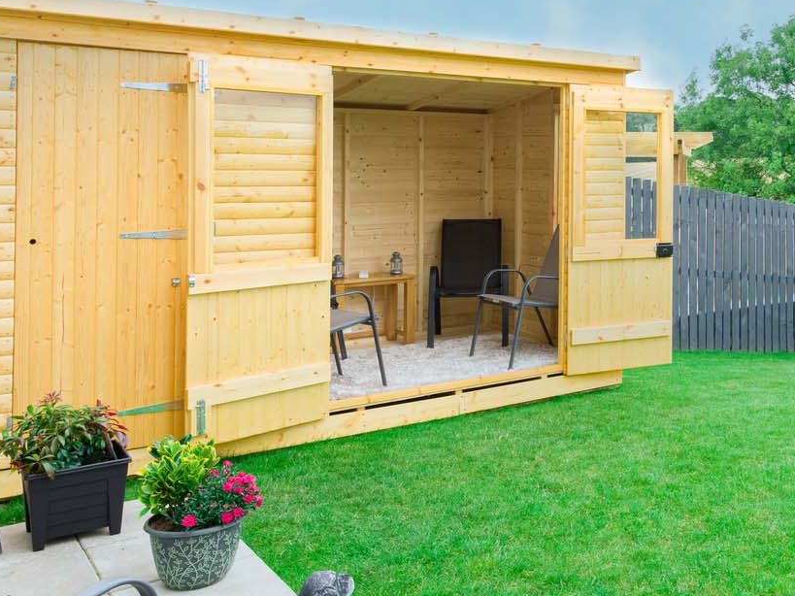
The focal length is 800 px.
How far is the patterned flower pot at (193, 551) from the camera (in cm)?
278.5
